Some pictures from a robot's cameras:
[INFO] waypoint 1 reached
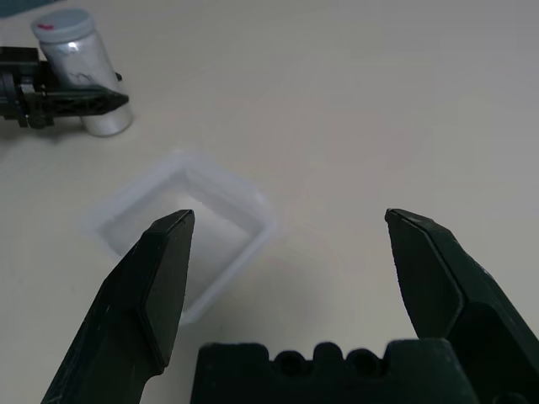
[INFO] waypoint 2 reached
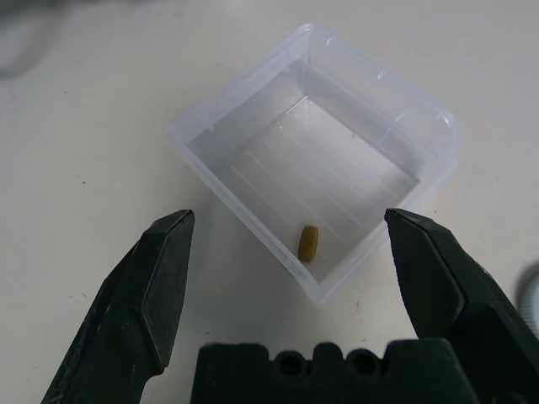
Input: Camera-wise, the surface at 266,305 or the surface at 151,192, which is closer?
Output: The surface at 266,305.
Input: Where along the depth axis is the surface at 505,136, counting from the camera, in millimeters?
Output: 191 millimeters.
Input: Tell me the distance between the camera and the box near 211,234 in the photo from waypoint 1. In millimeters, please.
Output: 274 millimeters.
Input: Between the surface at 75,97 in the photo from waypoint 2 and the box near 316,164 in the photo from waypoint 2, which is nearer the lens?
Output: The box near 316,164 in the photo from waypoint 2.
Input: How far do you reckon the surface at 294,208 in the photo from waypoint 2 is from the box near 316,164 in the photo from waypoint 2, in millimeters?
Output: 31 millimeters.
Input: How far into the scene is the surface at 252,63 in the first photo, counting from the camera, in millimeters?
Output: 479 millimeters.
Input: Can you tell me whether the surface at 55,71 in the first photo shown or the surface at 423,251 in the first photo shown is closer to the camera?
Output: The surface at 423,251 in the first photo shown.
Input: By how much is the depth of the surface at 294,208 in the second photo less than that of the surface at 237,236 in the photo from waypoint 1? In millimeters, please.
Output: 88 millimeters.
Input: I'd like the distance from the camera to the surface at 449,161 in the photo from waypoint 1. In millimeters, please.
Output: 323 millimeters.
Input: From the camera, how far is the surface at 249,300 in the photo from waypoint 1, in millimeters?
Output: 234 millimeters.
